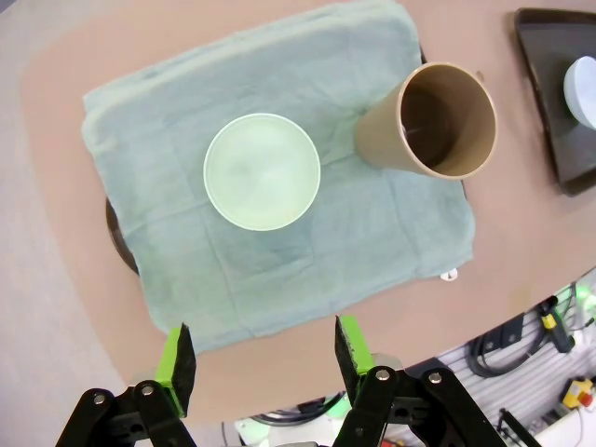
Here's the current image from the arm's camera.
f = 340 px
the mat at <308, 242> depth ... 39 centimetres.
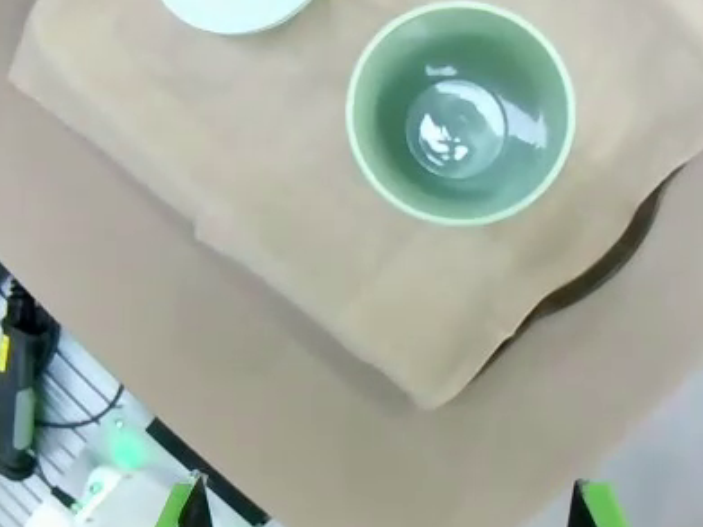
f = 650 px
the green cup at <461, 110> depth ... 37 centimetres.
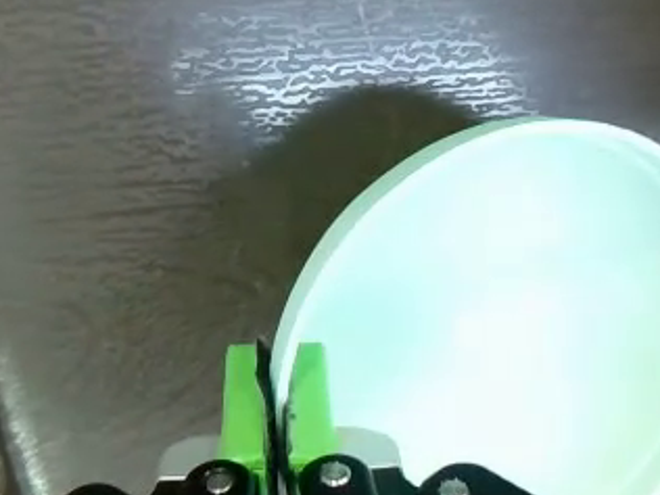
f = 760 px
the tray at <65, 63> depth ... 17 centimetres.
